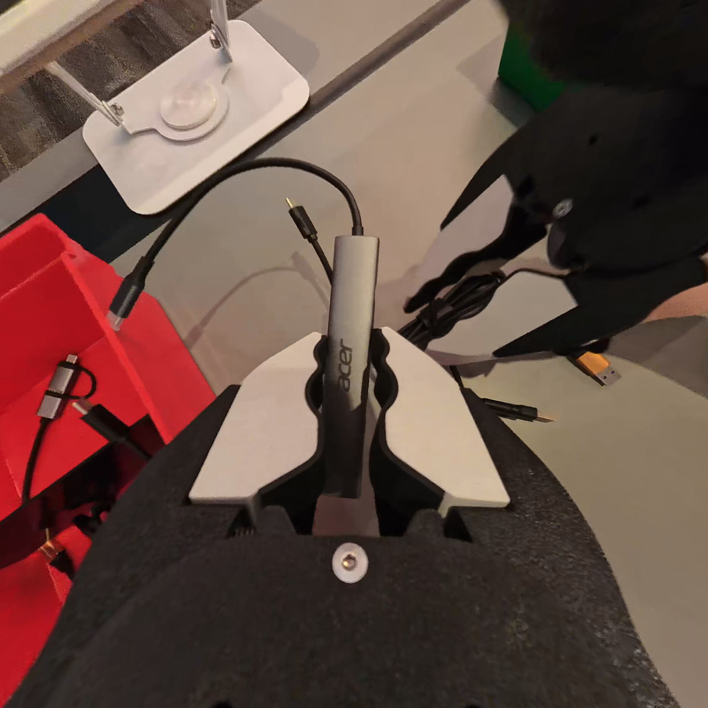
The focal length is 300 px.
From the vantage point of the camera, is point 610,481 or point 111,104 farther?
point 111,104

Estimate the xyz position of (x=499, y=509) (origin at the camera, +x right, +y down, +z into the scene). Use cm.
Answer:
(3.0, 3.2, 6.2)

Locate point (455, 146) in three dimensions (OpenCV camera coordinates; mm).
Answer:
(96, -196, 281)

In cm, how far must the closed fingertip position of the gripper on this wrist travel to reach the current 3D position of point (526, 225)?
10.1

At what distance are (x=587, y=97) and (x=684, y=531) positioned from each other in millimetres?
271

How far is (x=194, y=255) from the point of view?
288 millimetres

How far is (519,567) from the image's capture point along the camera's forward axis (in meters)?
0.052

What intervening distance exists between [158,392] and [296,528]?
0.141 meters

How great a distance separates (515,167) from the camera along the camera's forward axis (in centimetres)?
13.3

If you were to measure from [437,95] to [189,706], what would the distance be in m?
0.408

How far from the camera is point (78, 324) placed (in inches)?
9.90

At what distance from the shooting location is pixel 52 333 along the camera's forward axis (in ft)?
0.801

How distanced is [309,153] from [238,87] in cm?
11.9

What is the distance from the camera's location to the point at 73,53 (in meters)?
1.445

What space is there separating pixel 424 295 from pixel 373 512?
16.4cm

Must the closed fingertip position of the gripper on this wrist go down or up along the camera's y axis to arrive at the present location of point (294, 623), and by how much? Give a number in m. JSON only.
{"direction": "down", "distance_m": 0.047}

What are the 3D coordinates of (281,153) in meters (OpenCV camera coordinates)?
(-0.074, -0.203, 0.301)

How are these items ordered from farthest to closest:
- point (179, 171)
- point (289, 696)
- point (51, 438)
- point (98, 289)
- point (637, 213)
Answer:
point (179, 171)
point (51, 438)
point (98, 289)
point (637, 213)
point (289, 696)

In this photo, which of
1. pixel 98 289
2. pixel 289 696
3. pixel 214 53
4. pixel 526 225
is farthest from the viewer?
pixel 214 53

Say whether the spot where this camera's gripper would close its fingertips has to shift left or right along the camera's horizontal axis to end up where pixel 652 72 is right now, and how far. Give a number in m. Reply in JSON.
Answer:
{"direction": "right", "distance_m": 0.051}

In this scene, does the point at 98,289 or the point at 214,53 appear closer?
the point at 98,289

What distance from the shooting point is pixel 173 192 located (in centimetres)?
30.1

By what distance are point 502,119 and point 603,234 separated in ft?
0.841

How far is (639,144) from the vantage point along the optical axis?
9.7 centimetres

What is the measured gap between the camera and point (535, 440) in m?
0.223

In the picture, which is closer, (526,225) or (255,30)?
(526,225)

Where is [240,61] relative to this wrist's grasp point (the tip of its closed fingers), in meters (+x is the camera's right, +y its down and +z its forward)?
(-0.124, -0.313, 0.182)
